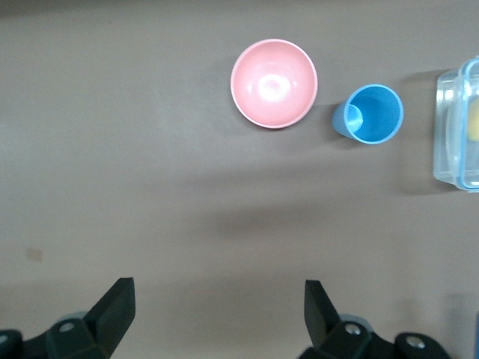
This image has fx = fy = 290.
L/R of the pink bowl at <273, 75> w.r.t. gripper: right
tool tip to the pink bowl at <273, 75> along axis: 35 centimetres
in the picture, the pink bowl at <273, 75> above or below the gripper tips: above
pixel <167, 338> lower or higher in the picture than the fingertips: lower
